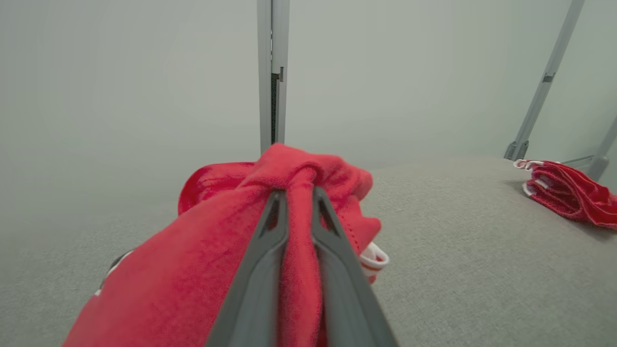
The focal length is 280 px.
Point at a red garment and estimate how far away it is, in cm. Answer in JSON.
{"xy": [559, 186], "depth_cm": 41.7}
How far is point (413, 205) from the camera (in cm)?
41.0
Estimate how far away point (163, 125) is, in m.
0.637
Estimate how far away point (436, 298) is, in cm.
26.6
